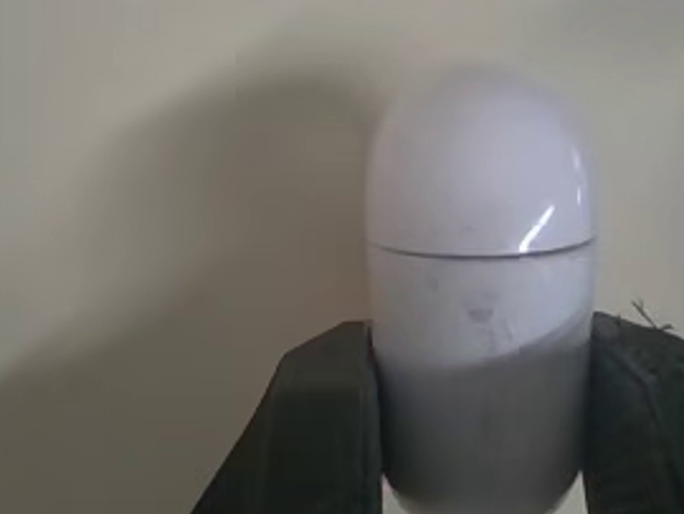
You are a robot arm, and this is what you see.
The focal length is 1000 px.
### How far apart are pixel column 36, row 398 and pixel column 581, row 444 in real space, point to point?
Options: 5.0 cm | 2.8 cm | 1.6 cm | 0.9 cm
5.0 cm

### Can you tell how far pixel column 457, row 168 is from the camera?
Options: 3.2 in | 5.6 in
3.2 in

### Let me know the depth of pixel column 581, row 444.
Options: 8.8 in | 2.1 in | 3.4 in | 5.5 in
3.4 in

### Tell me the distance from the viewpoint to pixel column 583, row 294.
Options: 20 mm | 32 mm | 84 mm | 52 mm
84 mm

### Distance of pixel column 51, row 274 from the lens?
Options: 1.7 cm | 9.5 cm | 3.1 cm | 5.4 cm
9.5 cm

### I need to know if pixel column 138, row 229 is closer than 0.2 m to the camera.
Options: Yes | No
Yes

